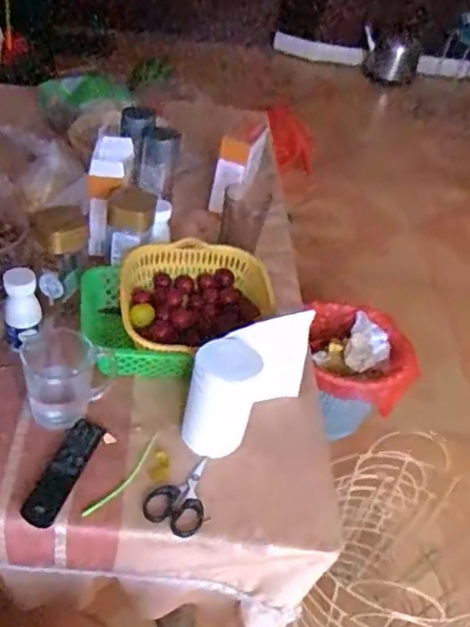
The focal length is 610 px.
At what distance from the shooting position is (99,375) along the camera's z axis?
29.83 inches

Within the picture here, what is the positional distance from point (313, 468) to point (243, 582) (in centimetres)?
15.7

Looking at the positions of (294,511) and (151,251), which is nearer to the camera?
(294,511)

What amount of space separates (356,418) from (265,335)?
611 mm

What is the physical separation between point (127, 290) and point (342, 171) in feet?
4.997

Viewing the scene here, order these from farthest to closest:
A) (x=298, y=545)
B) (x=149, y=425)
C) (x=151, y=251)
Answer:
(x=151, y=251) > (x=149, y=425) > (x=298, y=545)

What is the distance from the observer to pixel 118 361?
75.3 cm

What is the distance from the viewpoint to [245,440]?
29.12 inches

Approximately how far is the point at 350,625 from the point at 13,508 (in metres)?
0.460

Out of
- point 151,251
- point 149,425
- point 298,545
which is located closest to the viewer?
point 298,545

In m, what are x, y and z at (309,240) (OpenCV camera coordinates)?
(0.221, -0.215, 2.074)

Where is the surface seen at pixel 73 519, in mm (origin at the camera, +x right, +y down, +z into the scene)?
(-170, 218, 605)

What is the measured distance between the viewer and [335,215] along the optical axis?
6.907ft

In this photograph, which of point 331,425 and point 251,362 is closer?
point 251,362

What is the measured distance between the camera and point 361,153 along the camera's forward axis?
231.9cm

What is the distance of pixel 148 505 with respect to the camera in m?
0.639

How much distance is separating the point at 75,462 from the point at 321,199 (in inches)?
63.81

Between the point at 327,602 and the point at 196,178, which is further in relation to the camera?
the point at 196,178

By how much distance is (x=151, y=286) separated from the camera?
2.854 feet

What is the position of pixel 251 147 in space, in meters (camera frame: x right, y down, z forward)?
(0.017, -0.258, 1.053)

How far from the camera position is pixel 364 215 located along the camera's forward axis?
2103 mm

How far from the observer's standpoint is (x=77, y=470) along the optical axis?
2.083 ft

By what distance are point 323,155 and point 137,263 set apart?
161.9 cm
